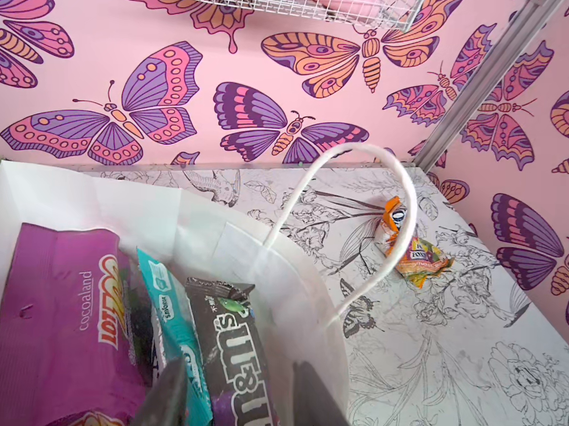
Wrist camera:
When swapping the teal packet @ column 166, row 292 and the purple packet @ column 61, row 391, which object travels toward the right of the frame: the teal packet @ column 166, row 292 or the purple packet @ column 61, row 391? The purple packet
A time-of-flight sensor at the camera times light round trips. Which gives the shorter round trip: the purple packet @ column 61, row 391 or the teal packet @ column 166, row 292? The purple packet
If the purple packet @ column 61, row 391 and the teal packet @ column 166, row 292 were towed in a line straight toward the camera, would the teal packet @ column 166, row 292 be in front? No
To place a cup beside the teal packet @ column 166, row 292 on the side away from the purple packet @ column 61, row 391, should it go right or left of the teal packet @ column 166, row 292 in the image? Right
If the robot must leave behind whichever item appears nearer the top of the photo, which of the teal packet @ column 166, row 292 or the purple packet @ column 61, row 391 does it take? The purple packet
